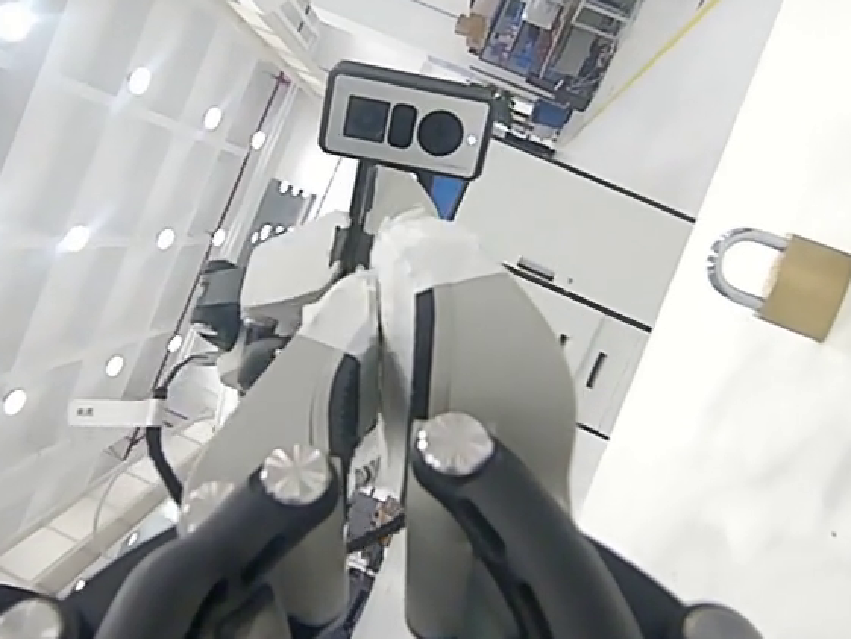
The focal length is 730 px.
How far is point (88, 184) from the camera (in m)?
5.149
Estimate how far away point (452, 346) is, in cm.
10.0
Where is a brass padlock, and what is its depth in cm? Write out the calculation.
Location: (807, 272)
Endpoints: (761, 318), (791, 237)
Span in pixels = √((791 - 761)² + (318 - 237)²) = 86 px
Physical span ≈ 4.1 cm
Depth = focal length · physical span / span in pixels = 730 · 4.1 / 86 = 34.8 cm
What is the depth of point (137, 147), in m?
5.551
